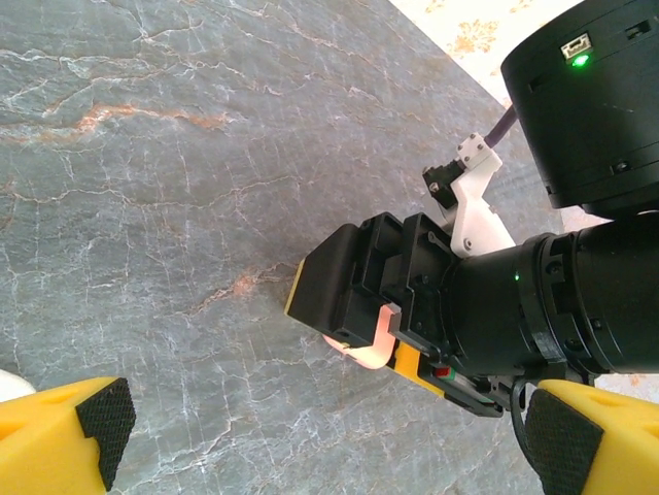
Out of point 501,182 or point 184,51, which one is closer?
point 184,51

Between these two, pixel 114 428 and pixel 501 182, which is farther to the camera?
pixel 501 182

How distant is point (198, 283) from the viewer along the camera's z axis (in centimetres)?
21.4

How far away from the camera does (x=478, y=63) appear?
51.8 cm

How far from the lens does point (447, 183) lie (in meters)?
0.232

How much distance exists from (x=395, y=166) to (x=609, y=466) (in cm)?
31.9

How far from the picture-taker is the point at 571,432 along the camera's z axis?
0.074 m

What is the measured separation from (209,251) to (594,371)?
186 mm

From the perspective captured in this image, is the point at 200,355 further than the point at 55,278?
Yes

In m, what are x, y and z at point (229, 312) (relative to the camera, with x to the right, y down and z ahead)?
(-0.052, 0.035, 0.222)

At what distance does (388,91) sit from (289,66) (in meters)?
0.123

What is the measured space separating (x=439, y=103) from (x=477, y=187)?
0.269 m

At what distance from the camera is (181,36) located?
245mm

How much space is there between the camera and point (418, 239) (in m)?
0.185

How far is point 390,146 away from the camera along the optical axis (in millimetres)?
366

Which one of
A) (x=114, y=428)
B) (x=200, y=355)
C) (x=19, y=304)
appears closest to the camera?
(x=114, y=428)

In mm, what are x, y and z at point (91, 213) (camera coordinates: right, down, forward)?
(-109, -16, 187)

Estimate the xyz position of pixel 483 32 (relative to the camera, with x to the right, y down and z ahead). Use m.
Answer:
(0.188, -0.255, 0.475)

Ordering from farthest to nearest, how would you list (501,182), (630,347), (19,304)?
(501,182) → (19,304) → (630,347)

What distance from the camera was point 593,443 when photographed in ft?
0.225

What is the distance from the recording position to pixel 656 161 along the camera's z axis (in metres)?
0.119

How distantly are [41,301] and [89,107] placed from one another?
0.318 ft

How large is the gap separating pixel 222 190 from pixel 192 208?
0.024 meters
